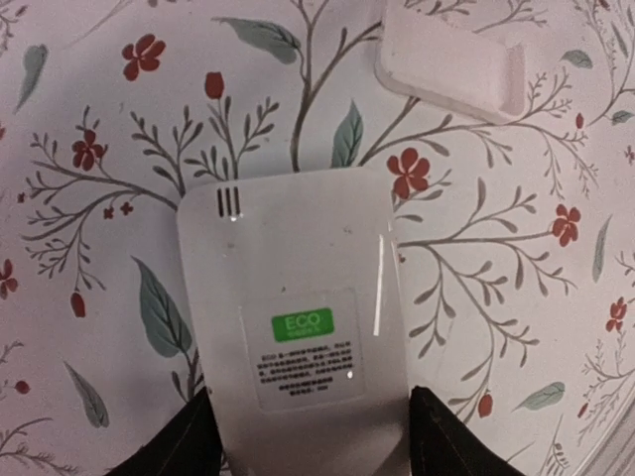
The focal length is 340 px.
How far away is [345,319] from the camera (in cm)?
8.5

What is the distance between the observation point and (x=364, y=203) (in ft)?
0.29

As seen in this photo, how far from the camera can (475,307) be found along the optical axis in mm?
105

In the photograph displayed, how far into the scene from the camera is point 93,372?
90mm

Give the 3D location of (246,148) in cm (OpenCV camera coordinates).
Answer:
(-2.0, -2.5, 9.6)

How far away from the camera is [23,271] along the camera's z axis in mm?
87

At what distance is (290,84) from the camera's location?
9.7 centimetres

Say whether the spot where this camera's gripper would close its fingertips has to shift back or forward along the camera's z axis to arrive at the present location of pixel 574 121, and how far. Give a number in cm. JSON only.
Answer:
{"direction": "forward", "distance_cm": 1.7}

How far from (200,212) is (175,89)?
0.04 m

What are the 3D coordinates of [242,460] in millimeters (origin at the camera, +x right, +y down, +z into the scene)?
(-21, 65, 81)

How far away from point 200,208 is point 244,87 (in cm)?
4.1

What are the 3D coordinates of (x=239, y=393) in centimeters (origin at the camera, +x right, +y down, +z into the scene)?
(-2.0, 4.2, 8.1)

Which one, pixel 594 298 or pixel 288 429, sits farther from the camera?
pixel 594 298

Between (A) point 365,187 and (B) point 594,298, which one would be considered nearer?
(A) point 365,187

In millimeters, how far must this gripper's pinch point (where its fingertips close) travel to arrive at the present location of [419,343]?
38

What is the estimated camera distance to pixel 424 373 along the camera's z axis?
10.3 cm

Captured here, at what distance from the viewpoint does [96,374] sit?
0.297ft

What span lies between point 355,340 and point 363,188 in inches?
1.57

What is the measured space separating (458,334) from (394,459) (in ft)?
0.15

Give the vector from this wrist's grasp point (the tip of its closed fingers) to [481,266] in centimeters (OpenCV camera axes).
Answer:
(5.6, -4.1, 1.1)

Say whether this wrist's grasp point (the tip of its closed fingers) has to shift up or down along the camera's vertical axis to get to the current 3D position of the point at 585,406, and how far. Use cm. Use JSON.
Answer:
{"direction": "down", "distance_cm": 3.3}

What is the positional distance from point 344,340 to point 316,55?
0.283ft

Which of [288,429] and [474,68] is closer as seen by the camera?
[288,429]

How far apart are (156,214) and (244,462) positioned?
0.254ft

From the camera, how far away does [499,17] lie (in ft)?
0.35
